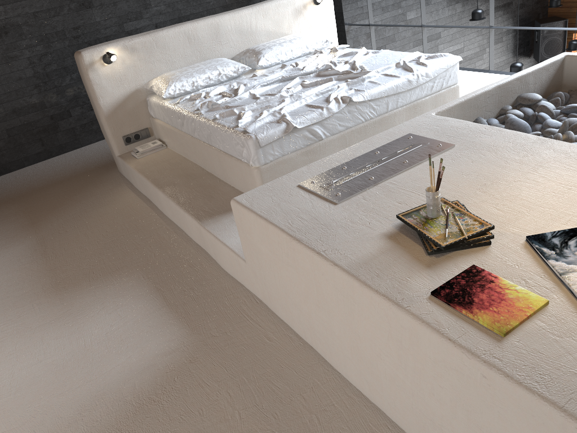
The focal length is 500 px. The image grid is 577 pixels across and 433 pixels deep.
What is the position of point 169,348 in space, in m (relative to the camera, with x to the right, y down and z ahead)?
(-0.57, 0.63, 2.38)

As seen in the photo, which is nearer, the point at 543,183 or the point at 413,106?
the point at 543,183

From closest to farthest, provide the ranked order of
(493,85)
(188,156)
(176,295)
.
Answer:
(176,295) → (493,85) → (188,156)

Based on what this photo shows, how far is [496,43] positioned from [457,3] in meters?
1.29

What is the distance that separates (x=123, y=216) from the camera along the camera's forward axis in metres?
3.81

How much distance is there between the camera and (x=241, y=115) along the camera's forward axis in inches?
130

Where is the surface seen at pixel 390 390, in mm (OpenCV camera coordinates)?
(348, 597, 1707)

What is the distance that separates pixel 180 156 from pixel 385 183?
94.0 inches

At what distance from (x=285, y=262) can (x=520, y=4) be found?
870 centimetres

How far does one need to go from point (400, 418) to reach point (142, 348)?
4.24 ft

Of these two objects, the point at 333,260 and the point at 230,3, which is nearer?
the point at 333,260

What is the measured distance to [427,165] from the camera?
7.39 feet

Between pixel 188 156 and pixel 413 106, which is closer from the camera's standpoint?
pixel 413 106

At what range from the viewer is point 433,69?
3506 mm

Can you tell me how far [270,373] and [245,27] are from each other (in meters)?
3.61

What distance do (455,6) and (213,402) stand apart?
7.72 m

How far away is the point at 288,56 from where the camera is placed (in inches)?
179

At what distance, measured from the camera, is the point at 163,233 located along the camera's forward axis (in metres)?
3.43

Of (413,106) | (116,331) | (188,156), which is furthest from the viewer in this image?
(188,156)

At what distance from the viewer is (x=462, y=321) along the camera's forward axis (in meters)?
1.36

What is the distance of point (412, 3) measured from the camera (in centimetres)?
743

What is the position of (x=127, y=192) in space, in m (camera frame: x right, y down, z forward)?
(-1.36, -0.19, 4.21)

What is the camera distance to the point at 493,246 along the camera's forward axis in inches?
64.2
